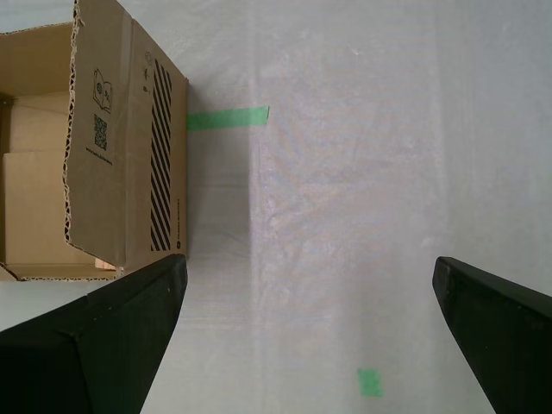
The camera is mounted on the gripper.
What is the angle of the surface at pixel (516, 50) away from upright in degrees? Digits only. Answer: 90
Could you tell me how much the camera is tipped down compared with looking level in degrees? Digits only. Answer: 80
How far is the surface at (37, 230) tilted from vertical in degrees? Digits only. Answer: 89
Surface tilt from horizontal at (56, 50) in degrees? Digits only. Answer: 89
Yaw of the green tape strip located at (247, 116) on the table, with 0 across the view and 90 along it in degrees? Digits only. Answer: 2
